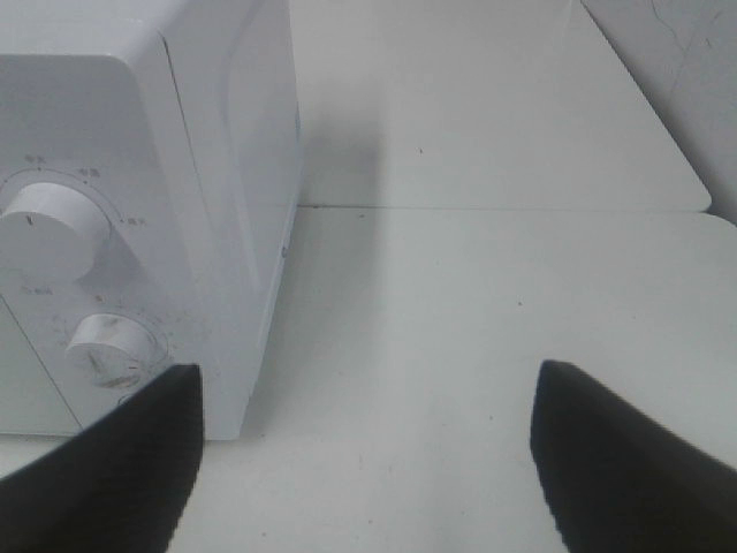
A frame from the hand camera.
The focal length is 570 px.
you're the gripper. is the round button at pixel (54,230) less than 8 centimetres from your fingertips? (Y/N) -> N.
